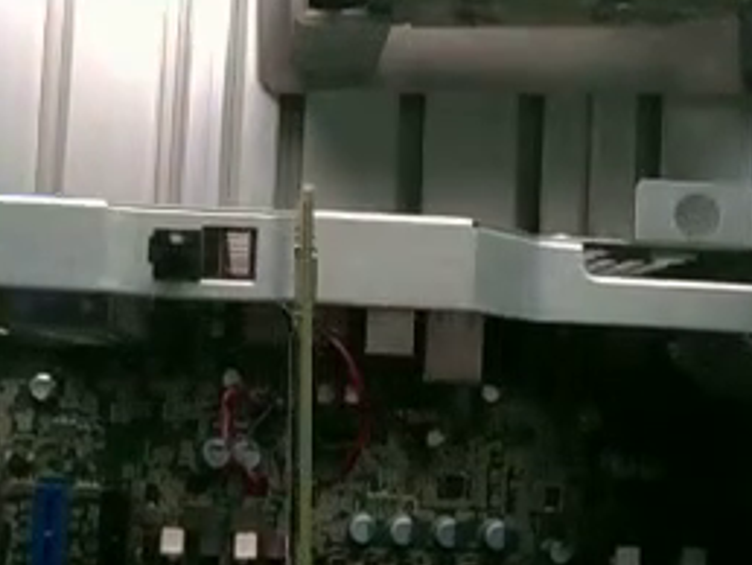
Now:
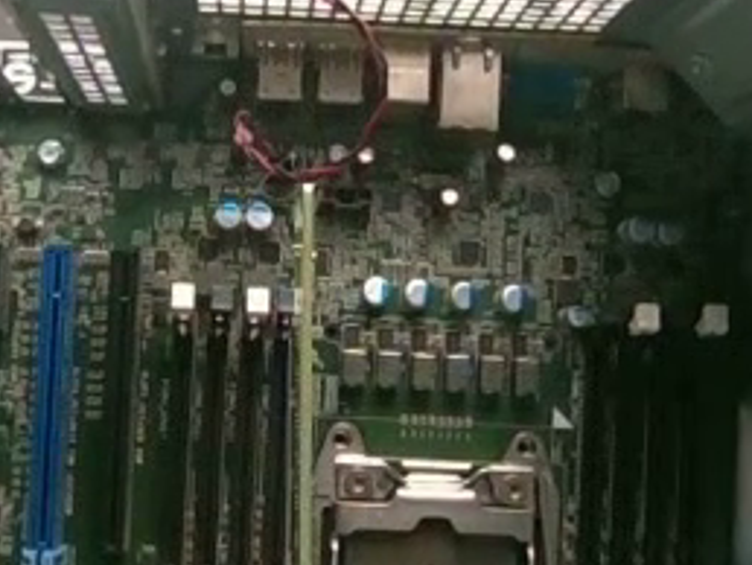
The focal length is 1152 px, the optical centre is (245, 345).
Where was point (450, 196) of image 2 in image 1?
[435, 437]
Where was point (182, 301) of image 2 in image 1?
[171, 546]
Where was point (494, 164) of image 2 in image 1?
[478, 401]
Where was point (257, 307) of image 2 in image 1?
[245, 552]
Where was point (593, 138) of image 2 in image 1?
[575, 374]
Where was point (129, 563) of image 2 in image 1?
out of view
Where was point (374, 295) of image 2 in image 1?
[360, 534]
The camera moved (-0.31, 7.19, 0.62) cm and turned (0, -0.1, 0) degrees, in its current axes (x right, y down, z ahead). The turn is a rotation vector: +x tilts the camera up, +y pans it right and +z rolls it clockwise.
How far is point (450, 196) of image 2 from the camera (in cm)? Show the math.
Match in image 1: (435, 437)
Lens distortion: small
Without the rotation = (435, 437) rotated by (0, 0.1, 0) degrees = (437, 437)
Disparity in y = 437 − 196 = 241 px
Pixels from centre = 437 − 345 = 92 px
Depth = (focal length × move down − pixels from centre × move ahead) ÷ disparity = (1152 × 7.19 − 92 × 0.62) ÷ 241 = (8282.88 − 57.04) ÷ 241 = 8225.84 ÷ 241 = 34.1 cm
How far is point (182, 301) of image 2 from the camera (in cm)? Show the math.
Match in image 1: (171, 546)
Lens distortion: small
Without the rotation = (171, 546) rotated by (0, 0.1, 0) degrees = (173, 546)
Disparity in y = 546 − 301 = 245 px
Pixels from centre = 546 − 345 = 201 px
Depth = (focal length × move down − pixels from centre × move ahead) ÷ disparity = (1152 × 7.19 − 201 × 0.62) ÷ 245 = (8282.88 − 124.62) ÷ 245 = 8158.26 ÷ 245 = 33.3 cm
